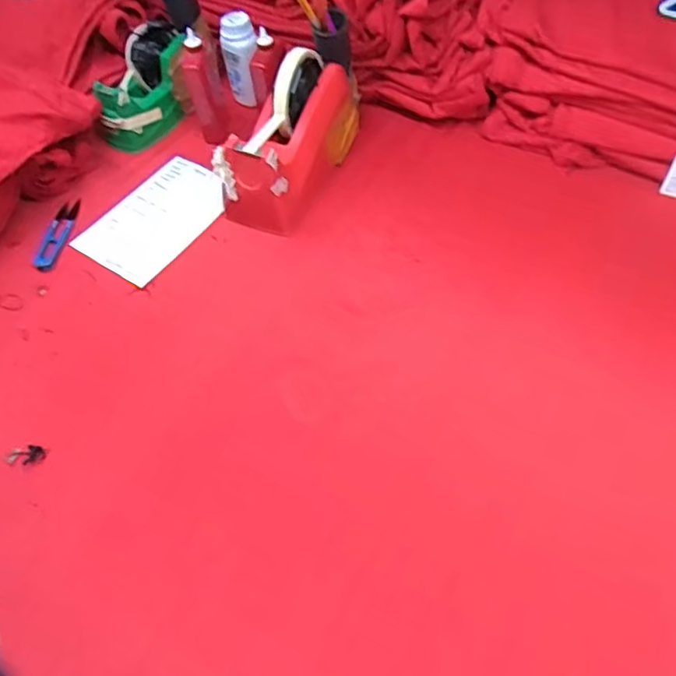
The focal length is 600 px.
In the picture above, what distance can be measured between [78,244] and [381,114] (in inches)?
15.12

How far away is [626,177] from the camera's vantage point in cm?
64.1

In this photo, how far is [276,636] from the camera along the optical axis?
425 mm

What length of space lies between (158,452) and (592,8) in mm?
591

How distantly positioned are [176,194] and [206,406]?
28.4 centimetres

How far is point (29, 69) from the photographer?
0.71 meters

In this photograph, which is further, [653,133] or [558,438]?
[653,133]

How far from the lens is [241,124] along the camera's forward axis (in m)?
0.71

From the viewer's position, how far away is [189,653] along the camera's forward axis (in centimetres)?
41.9

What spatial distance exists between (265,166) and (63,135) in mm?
243

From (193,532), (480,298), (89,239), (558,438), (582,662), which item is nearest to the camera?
(582,662)

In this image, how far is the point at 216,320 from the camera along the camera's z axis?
568mm

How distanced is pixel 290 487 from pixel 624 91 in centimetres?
49.7

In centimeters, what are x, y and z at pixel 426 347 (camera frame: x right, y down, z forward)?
(8.1, 0.9, 55.1)

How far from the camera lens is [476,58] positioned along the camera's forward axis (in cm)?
63.4

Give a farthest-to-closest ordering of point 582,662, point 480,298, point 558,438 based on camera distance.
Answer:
point 480,298
point 558,438
point 582,662

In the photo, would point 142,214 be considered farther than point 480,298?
Yes

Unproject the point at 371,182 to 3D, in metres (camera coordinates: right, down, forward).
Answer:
(0.038, -0.173, 0.670)

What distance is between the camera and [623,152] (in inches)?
24.51

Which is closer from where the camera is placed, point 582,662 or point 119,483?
point 582,662

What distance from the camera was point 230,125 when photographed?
27.82 inches

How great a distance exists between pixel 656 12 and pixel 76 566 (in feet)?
2.34

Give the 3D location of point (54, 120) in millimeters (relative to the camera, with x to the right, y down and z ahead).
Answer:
(-294, -226, 623)
